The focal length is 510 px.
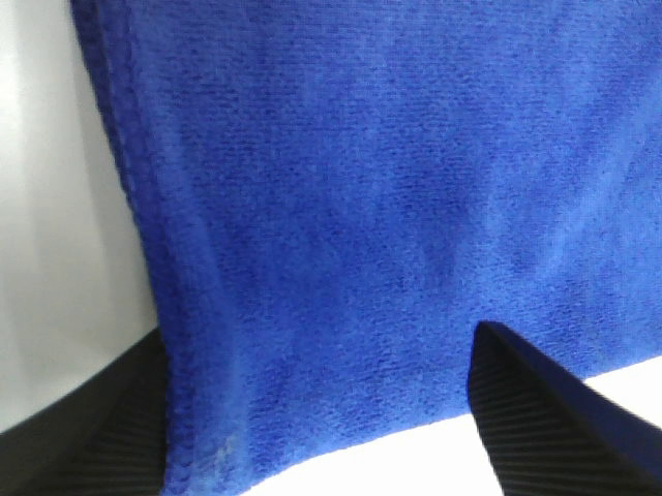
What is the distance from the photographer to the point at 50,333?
0.11 metres

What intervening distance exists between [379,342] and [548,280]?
0.06 meters

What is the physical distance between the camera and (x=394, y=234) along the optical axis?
0.14m

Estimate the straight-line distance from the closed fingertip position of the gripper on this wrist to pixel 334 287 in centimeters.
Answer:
1.9

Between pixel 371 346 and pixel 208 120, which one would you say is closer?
pixel 208 120

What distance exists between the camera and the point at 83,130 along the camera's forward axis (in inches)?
4.05

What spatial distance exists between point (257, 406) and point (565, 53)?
0.416ft

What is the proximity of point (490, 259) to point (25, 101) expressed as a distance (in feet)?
0.40

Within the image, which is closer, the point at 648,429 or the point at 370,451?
the point at 648,429

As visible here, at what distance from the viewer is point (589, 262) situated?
0.17 meters

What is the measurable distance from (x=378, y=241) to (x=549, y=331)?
0.07 meters

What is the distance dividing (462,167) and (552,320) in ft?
0.22

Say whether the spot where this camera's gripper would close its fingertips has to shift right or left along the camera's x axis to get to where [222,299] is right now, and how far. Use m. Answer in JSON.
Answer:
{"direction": "left", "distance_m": 0.024}

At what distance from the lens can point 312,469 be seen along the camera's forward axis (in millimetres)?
150

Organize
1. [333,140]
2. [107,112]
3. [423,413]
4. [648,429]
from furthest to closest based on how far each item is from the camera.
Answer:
[423,413] → [333,140] → [107,112] → [648,429]

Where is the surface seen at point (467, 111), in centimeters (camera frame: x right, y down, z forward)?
(3.7, -3.1, 13.7)

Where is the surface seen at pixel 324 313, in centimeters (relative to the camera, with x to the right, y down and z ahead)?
(-0.1, 2.3, 13.0)

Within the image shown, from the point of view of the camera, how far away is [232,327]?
0.385 ft

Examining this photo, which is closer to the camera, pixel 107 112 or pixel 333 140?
pixel 107 112

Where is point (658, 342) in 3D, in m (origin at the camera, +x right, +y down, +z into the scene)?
(0.124, 0.044, 0.194)

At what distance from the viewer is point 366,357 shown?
0.14m

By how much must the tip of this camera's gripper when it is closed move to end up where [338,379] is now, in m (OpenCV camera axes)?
(0.003, 0.009, 0.015)

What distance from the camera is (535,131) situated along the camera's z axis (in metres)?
0.15

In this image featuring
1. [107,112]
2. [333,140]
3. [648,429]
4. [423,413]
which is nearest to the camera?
[648,429]

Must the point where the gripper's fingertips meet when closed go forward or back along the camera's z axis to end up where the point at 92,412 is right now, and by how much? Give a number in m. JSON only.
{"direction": "back", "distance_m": 0.041}

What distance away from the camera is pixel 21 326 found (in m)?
0.11

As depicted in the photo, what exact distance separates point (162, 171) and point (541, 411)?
0.276 feet
